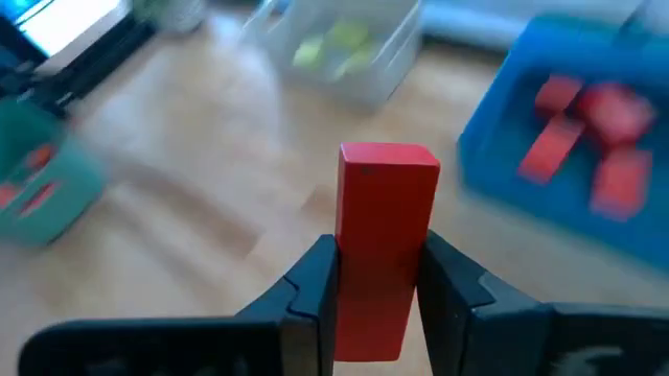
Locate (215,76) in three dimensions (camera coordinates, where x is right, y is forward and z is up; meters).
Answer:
(-0.194, 0.521, 0.173)

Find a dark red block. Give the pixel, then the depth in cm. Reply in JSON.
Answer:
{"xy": [386, 235], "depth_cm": 9.5}

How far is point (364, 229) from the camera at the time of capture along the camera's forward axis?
94 millimetres

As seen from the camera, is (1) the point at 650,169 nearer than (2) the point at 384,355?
No

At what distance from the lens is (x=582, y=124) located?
1.122ft

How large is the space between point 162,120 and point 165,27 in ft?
0.629

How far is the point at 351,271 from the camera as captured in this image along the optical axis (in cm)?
9.9

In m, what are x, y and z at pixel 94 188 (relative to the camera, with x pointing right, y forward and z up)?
(-0.317, 0.431, 0.001)

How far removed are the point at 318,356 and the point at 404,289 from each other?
0.045 m

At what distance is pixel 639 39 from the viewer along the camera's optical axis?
30.9 centimetres

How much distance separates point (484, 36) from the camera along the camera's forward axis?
41.1cm

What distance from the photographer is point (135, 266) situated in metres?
0.383

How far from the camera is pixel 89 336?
3.5 centimetres

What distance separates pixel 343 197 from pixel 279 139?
356mm

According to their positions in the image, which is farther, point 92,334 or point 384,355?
point 384,355

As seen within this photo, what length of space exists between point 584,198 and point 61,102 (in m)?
0.743

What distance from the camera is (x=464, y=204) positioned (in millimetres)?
337

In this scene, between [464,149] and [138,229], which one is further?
[138,229]
